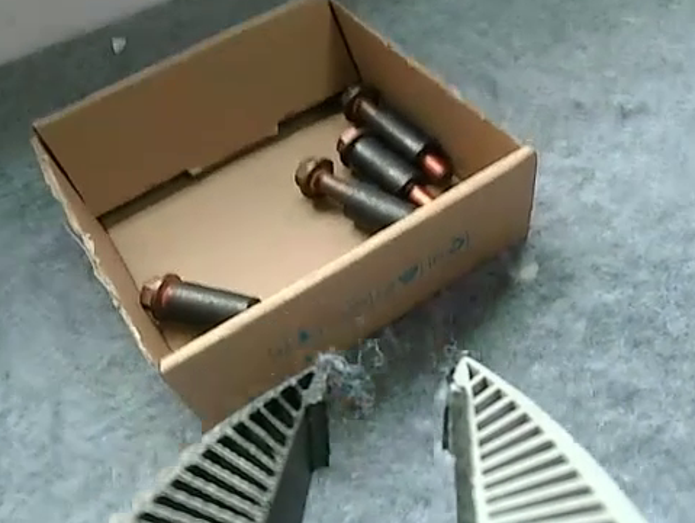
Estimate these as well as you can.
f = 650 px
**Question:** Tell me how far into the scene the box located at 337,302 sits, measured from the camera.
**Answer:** 22.7 centimeters

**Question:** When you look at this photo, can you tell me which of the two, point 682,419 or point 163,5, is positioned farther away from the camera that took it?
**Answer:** Point 163,5

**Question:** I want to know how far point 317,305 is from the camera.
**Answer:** 22.1 centimeters

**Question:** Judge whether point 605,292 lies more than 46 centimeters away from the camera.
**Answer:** No

